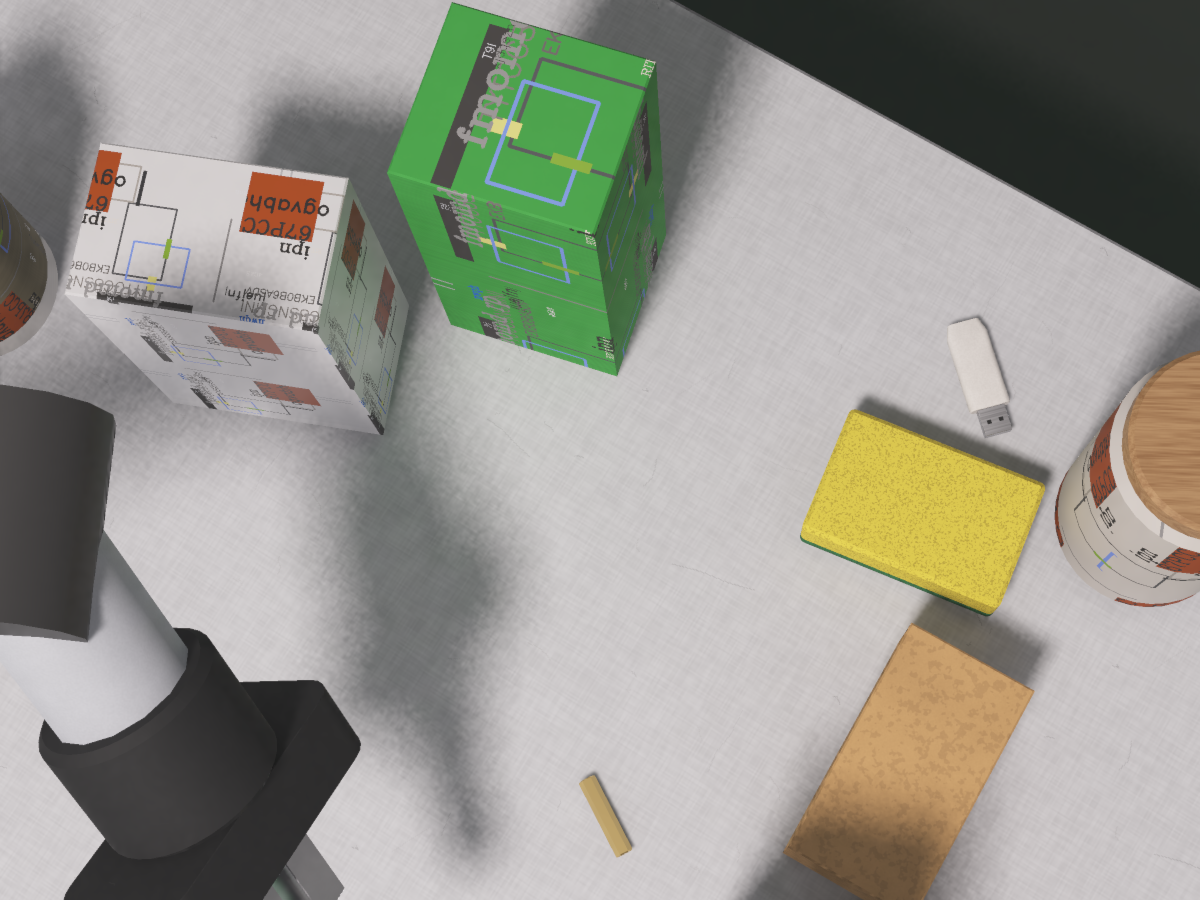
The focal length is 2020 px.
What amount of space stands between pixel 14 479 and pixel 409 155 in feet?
0.686

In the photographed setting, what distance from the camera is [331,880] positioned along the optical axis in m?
0.688

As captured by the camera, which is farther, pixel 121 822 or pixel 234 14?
pixel 234 14

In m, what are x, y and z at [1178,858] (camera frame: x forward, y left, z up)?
(0.831, -0.237, -0.168)

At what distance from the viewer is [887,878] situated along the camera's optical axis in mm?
780

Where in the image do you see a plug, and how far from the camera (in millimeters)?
(979, 375), 875 millimeters

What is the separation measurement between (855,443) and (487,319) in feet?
0.543

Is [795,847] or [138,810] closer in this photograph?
[138,810]

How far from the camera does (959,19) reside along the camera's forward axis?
3.951ft

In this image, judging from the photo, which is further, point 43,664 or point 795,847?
point 795,847

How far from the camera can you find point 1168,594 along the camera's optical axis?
81.8cm

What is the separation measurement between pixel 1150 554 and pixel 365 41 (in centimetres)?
42.6

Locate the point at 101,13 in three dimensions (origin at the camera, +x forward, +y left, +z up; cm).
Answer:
(94.4, 23.3, 20.4)

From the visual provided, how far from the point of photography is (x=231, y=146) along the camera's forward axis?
925 millimetres

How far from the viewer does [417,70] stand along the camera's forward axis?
929mm

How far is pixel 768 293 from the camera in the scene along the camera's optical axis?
0.896 meters

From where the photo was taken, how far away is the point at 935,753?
0.790 m

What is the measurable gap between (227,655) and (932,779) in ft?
0.997
